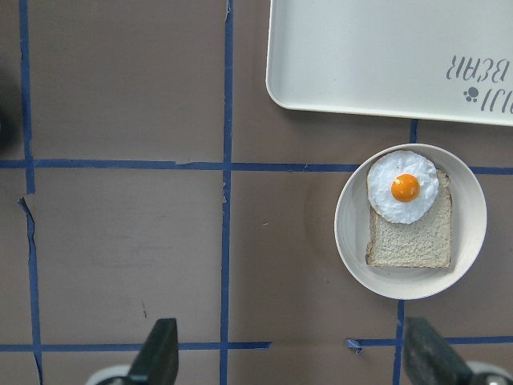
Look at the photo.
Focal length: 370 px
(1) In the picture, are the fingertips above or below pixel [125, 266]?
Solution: In the picture, the fingertips are below pixel [125, 266].
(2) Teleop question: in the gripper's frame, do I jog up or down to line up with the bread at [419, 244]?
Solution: Shift down.
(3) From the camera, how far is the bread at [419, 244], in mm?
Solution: It's 477 millimeters away.
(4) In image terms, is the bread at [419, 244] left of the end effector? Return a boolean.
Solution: False
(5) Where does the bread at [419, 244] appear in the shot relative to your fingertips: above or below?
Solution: In the shot, the bread at [419, 244] is above the fingertips.
